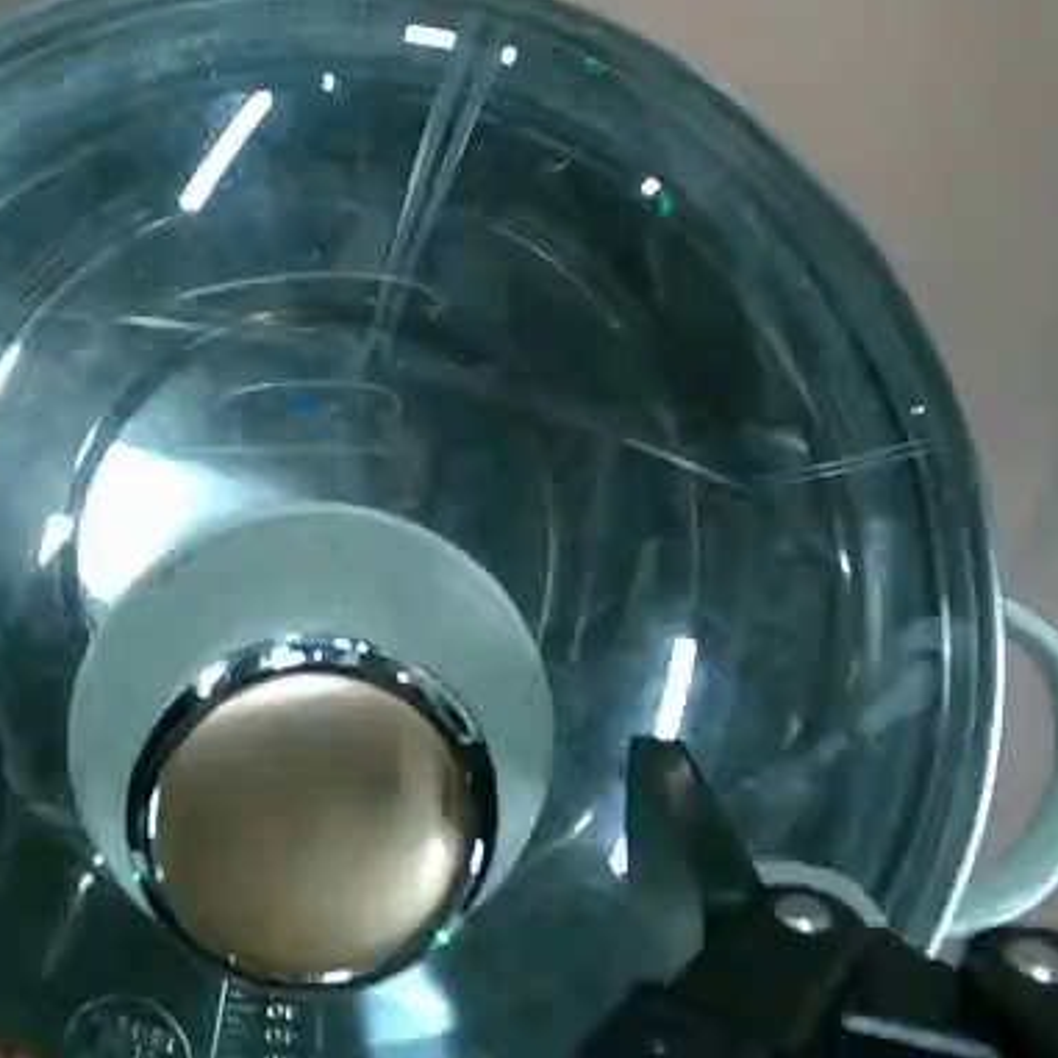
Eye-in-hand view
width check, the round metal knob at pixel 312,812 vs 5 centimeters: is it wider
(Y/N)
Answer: N
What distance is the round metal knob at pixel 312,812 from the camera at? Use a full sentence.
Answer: In this image, the depth of the round metal knob at pixel 312,812 is roughly 126 millimeters.
